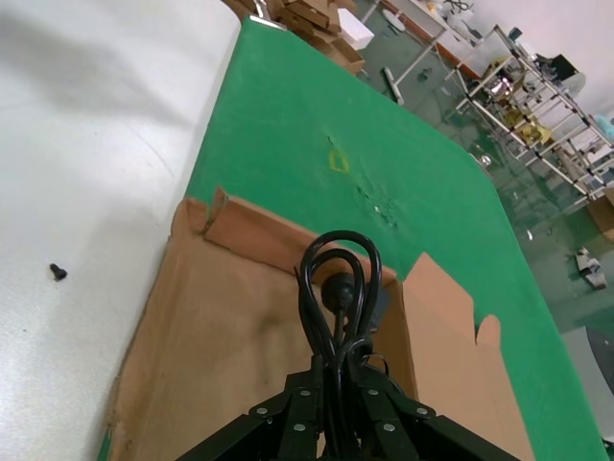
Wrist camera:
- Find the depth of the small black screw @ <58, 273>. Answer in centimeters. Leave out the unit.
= 24.4
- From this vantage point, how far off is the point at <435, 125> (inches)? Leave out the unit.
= 127.0
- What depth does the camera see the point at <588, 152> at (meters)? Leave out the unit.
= 4.477
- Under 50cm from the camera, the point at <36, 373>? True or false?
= true
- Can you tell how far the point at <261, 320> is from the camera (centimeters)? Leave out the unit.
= 30.3
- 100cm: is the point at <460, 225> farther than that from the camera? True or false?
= false
